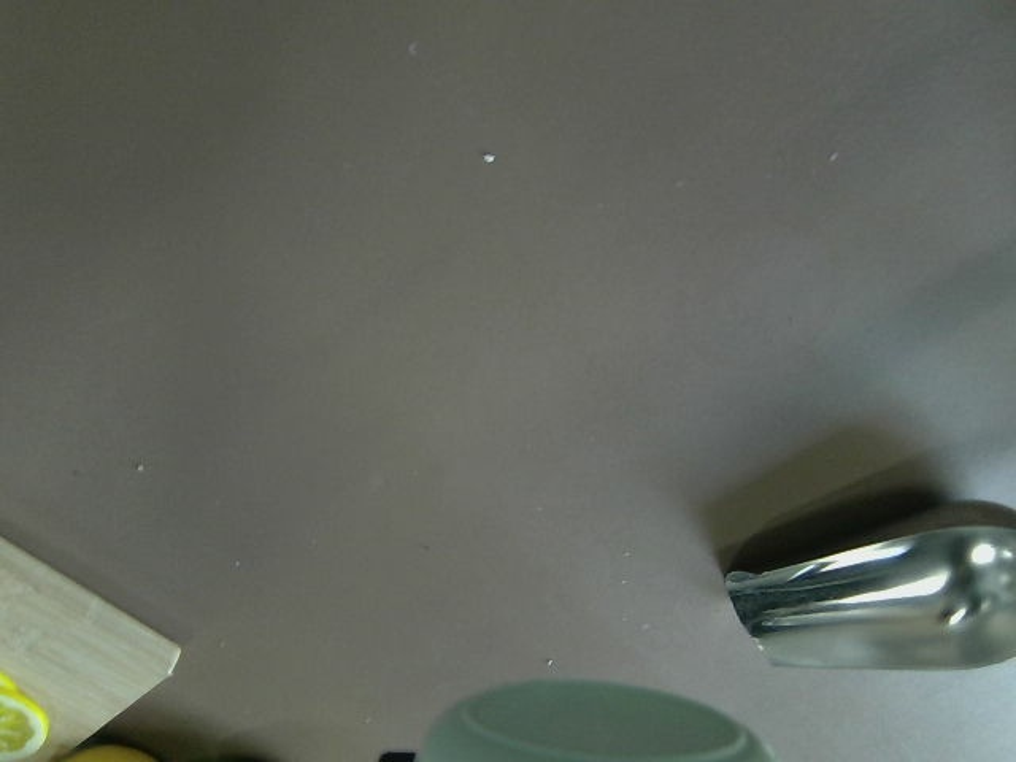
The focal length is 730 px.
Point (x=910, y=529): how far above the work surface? 34 mm
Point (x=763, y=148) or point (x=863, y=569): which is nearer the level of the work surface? point (x=763, y=148)
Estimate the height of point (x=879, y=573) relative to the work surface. 29 mm
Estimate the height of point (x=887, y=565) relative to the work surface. 31 mm
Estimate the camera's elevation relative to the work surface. 266 mm
